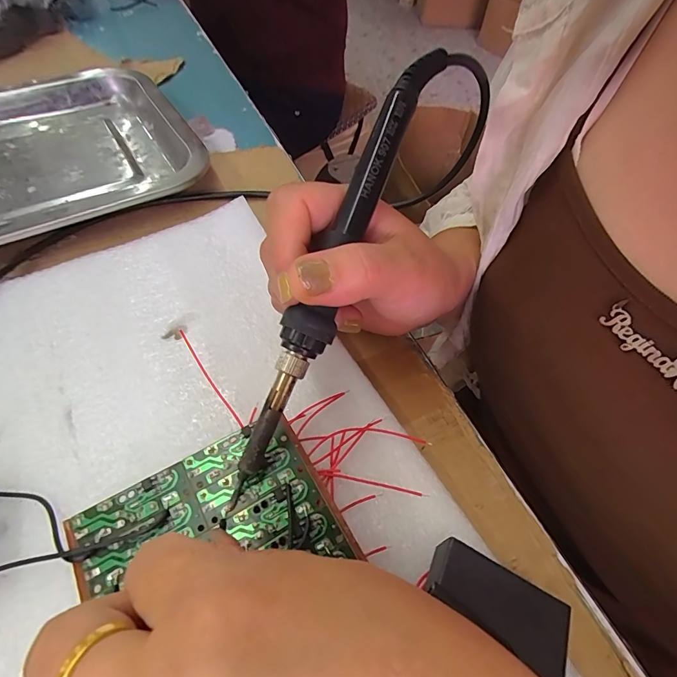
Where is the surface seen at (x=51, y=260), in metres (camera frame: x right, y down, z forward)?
(-0.190, -0.051, 0.266)

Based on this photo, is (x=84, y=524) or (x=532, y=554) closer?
(x=84, y=524)

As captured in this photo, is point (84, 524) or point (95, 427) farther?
point (95, 427)

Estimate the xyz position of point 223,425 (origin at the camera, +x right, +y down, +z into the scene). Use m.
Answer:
(-0.056, 0.043, 0.198)

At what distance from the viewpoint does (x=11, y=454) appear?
18.5 cm

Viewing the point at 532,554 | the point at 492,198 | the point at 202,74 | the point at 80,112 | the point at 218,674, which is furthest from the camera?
the point at 202,74

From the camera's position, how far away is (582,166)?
8.06 inches

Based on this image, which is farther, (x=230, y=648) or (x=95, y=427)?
(x=95, y=427)

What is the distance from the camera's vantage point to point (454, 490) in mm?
194

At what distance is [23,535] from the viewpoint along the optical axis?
6.56 inches

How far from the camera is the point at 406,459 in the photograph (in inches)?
7.56

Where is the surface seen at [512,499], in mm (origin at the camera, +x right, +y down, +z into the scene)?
(83, 77, 193)

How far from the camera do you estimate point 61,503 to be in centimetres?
17.4

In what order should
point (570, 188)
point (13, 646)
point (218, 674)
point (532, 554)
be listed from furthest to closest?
point (570, 188) > point (532, 554) > point (13, 646) > point (218, 674)

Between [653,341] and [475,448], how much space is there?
0.091m

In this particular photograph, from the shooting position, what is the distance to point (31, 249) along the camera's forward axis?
0.260 metres

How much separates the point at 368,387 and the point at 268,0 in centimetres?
72.0

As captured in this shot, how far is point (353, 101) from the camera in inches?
39.27

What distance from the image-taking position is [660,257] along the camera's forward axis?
0.559 feet

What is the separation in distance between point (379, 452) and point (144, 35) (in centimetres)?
68.0

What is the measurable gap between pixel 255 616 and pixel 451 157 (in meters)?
1.431

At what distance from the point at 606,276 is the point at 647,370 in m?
0.046

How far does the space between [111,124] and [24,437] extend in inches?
11.86
